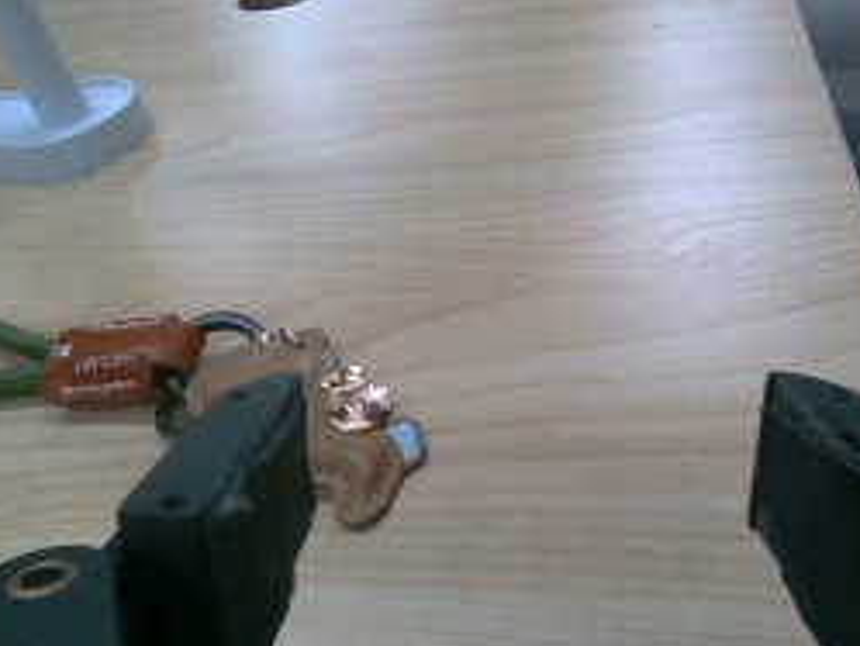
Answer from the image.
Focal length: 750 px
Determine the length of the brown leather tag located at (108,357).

4.0 centimetres.

